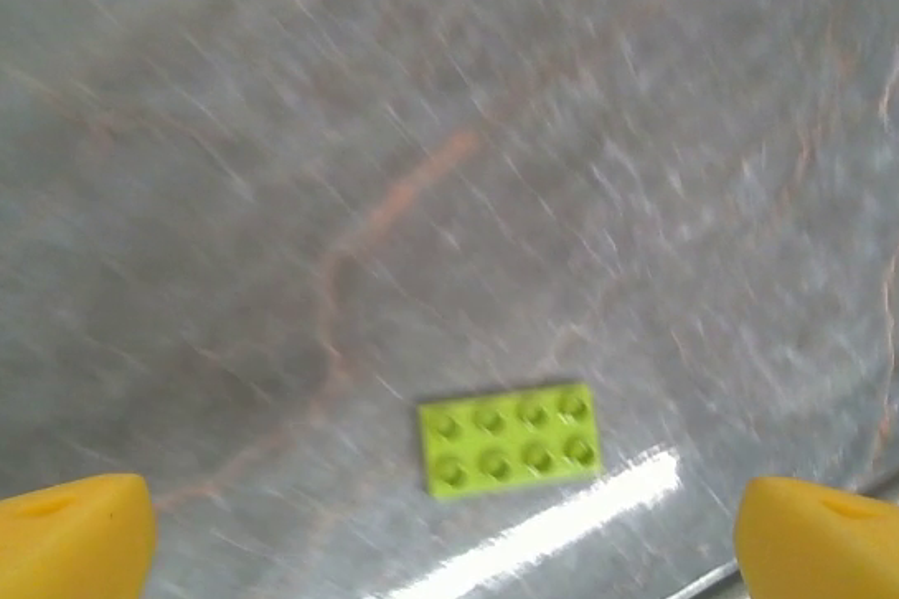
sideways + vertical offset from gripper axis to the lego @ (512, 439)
Go 25 millimetres right and 83 millimetres down.
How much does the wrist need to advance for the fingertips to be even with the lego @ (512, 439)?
Estimated 111 millimetres.
